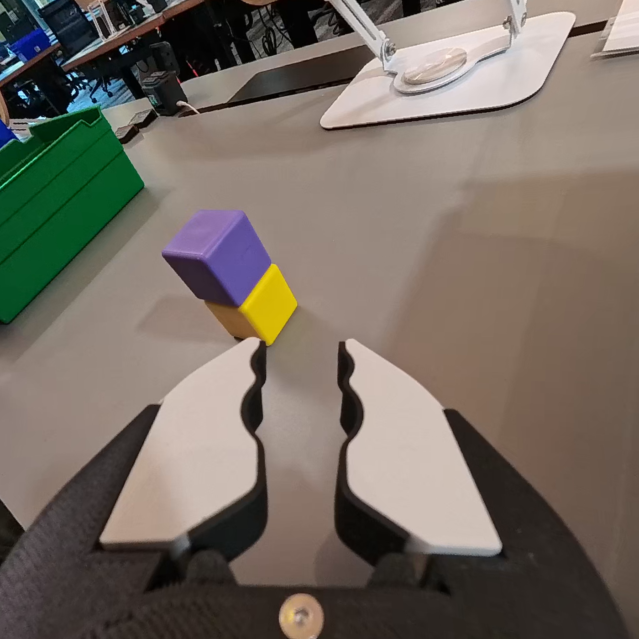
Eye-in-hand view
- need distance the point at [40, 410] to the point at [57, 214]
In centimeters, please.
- Approximately 26.4 centimeters
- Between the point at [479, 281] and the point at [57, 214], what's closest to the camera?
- The point at [479, 281]
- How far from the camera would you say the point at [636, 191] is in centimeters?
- Approximately 24.2 centimeters
